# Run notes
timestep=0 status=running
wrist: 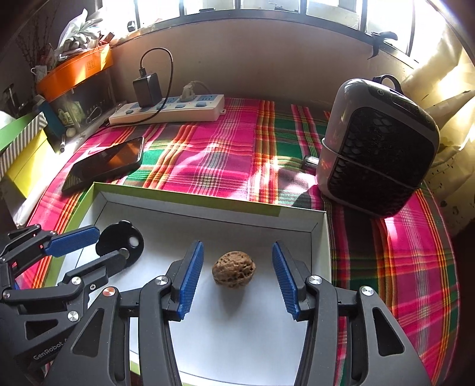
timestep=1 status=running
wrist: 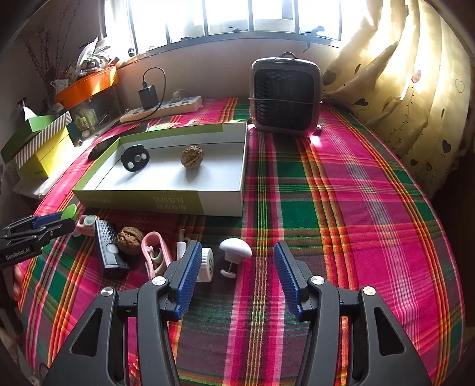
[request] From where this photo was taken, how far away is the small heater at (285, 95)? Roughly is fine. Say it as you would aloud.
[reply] Two hundred forty millimetres
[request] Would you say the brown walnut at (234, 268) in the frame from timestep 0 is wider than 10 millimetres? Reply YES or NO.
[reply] YES
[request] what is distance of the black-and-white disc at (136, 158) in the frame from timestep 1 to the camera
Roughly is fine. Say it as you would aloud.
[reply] Two hundred forty-one millimetres
